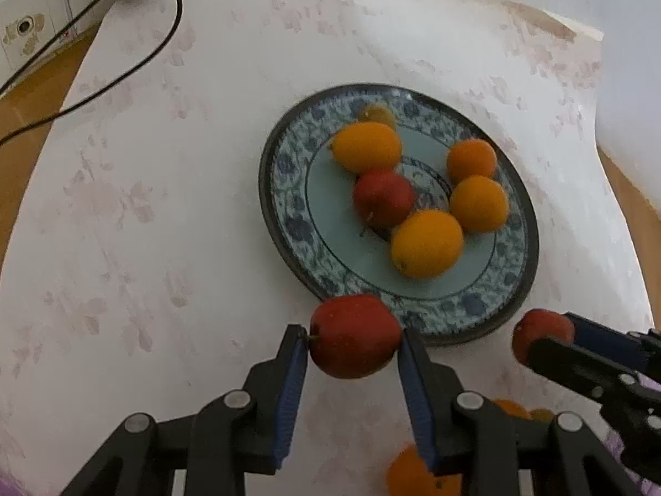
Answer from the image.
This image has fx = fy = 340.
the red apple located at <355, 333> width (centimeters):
3.1
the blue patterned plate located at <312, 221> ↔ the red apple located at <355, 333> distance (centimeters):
8.2
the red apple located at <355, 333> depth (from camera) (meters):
0.107
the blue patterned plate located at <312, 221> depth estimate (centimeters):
17.5
